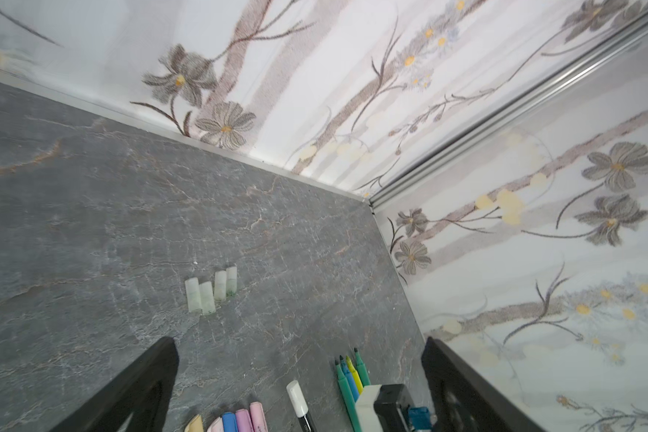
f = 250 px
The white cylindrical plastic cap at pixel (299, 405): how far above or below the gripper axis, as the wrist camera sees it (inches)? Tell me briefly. I'd say 9.1 inches down.
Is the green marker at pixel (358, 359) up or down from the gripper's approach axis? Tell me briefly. The gripper should go down.
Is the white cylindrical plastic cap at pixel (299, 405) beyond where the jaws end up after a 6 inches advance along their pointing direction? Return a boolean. False
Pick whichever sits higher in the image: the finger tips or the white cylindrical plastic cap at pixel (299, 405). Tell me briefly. In the image, the finger tips appear higher than the white cylindrical plastic cap at pixel (299, 405).
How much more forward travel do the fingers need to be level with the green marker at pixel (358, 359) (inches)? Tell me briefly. That'd be 8.6 inches.
